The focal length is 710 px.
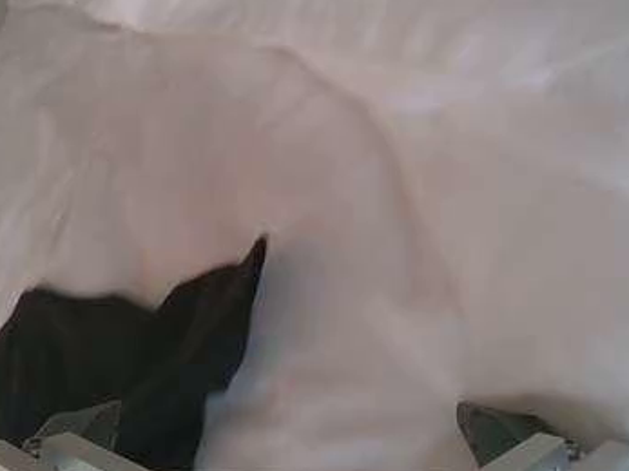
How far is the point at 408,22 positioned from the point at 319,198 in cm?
9.2

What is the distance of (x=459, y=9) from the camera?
20.2 cm

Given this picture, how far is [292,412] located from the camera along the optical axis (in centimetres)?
24.1

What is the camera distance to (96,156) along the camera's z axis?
0.461 metres

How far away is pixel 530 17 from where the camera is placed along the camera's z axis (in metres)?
0.181

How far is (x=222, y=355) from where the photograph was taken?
26.8 cm

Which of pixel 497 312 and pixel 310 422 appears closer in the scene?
pixel 497 312

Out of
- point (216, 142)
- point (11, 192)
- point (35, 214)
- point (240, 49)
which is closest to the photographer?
point (216, 142)

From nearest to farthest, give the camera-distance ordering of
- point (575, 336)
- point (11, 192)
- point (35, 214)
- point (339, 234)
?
1. point (575, 336)
2. point (339, 234)
3. point (35, 214)
4. point (11, 192)

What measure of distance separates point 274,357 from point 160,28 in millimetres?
360

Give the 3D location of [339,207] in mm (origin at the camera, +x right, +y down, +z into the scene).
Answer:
(10, -11, 281)

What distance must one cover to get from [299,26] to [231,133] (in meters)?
0.098

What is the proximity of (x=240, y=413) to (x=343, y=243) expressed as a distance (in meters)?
0.073

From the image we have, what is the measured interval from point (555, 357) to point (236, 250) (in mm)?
158

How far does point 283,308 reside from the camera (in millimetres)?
271

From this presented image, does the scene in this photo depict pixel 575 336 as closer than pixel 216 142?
Yes

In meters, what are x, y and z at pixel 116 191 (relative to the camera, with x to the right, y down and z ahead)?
(-0.116, -0.026, 0.411)

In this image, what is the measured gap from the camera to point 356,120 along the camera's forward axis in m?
0.310

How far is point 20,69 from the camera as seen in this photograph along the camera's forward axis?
0.849 m

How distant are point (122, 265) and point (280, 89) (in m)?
0.121

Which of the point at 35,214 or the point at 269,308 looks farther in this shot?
the point at 35,214

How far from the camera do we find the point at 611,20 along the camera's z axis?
16.5 cm

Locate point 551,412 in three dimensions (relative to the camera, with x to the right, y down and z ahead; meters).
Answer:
(0.059, 0.044, 0.181)
